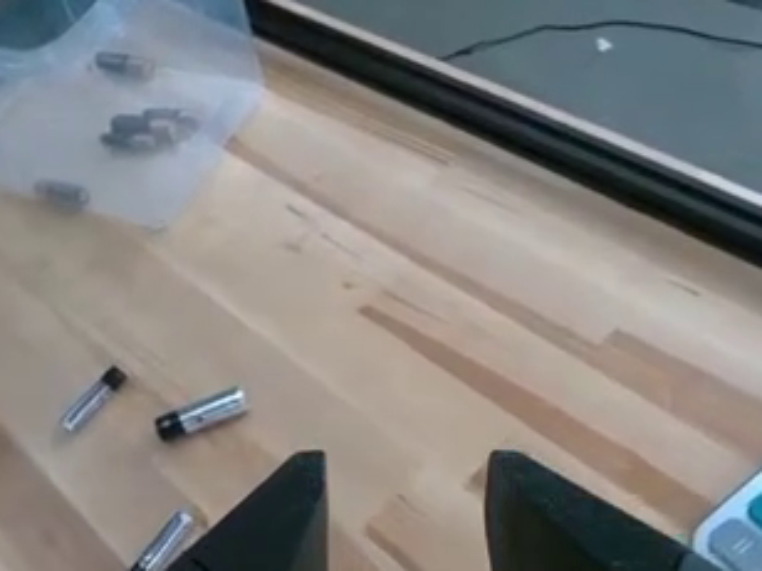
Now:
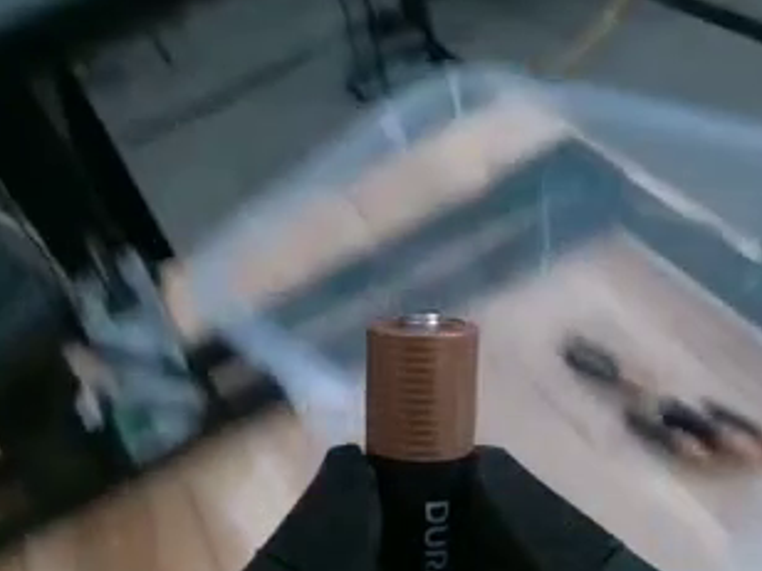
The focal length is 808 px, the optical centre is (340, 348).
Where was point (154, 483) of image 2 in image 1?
out of view
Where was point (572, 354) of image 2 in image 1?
[100, 62]
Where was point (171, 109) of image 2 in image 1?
out of view
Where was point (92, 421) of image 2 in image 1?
out of view
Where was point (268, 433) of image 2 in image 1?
out of view
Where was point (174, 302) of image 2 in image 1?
out of view
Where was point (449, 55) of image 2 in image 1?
out of view
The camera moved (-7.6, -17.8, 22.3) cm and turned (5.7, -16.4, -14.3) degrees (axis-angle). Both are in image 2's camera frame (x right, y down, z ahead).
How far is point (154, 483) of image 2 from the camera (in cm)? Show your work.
Match in image 1: out of view, so can't triangulate
Depth ≈ 47.4 cm
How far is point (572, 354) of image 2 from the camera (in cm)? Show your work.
Match in image 1: (100, 62)
Lens distortion: small
With the camera's turn undone = (100, 62) rotated by (-5.7, 16.4, 14.3) degrees = (402, 137)
Disparity in y = 137 − 354 = -217 px
Pixels from centre = 137 − 348 = -211 px
Depth = (focal length × move down − pixels from centre × move ahead) ÷ disparity = (808 × (-17.8) − (-211) × 22.3) ÷ (-217) = (-14382.4 − (-4705.3)) ÷ (-217) = -9677.1 ÷ (-217) = 44.6 cm
